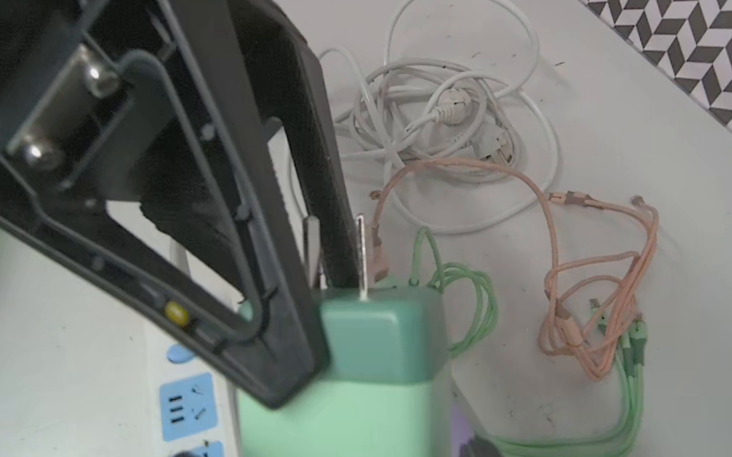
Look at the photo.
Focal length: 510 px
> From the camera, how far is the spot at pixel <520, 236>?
Roughly 46.1 centimeters
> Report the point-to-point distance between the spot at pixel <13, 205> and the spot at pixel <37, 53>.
Roughly 3.0 centimeters
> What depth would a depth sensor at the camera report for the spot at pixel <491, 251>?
Roughly 45.0 centimeters
